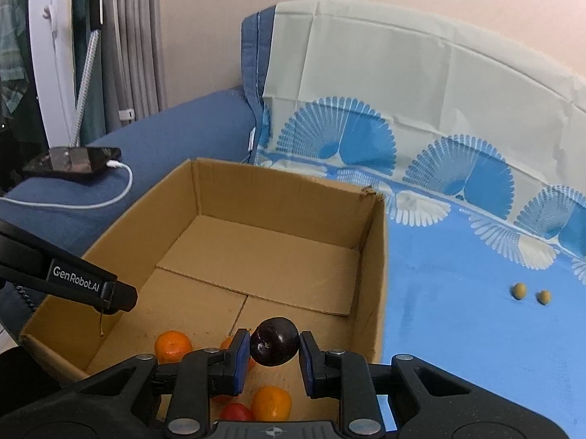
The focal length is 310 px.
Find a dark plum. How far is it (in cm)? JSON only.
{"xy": [274, 341], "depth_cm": 13.4}
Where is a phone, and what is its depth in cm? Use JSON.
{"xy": [78, 164], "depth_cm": 33.0}
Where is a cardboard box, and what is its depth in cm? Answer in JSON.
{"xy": [226, 247], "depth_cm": 44.1}
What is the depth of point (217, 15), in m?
0.704
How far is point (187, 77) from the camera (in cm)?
88.6
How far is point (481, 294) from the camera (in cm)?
41.9
